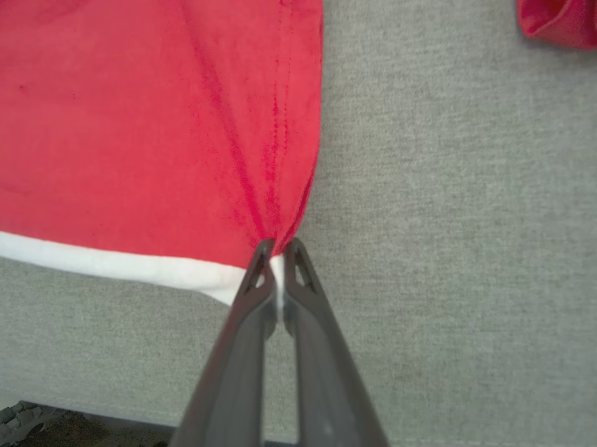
Calculate the distance from the spot at (244,79) to the spot at (181,261). In centimetres, please.
8.3 centimeters
For my depth test, please say which of the spot at (519,67) and the spot at (60,316) is the farther object.
the spot at (60,316)
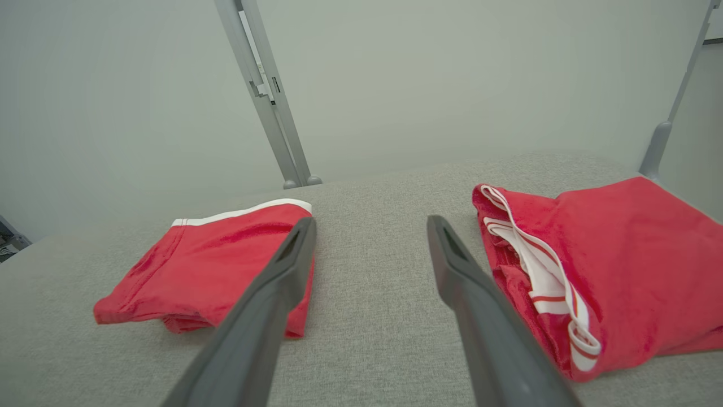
Calculate the distance from the garment near (214,260) to the spot at (365,289). In centimetres, please.
14.1 centimeters
For my depth test, please say which of the garment near (214,260) and the spot at (544,47) is the farther object.
the spot at (544,47)
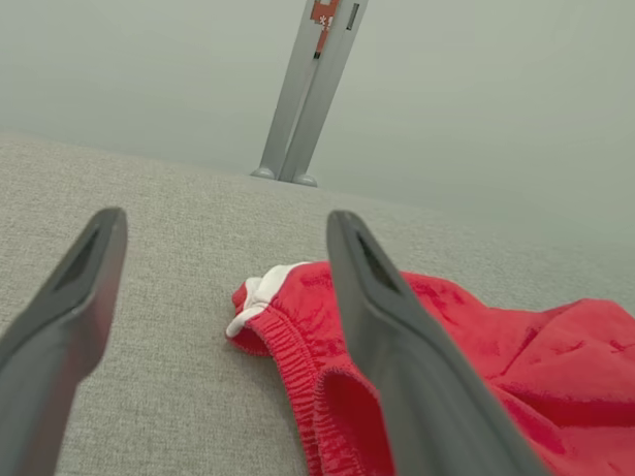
Calculate the distance from the spot at (254,352) to the garment near (305,319). In centimetres, please.
3.6 centimeters
For my depth test, please say which of the garment near (305,319) and the spot at (249,160) is the farther object.
the spot at (249,160)
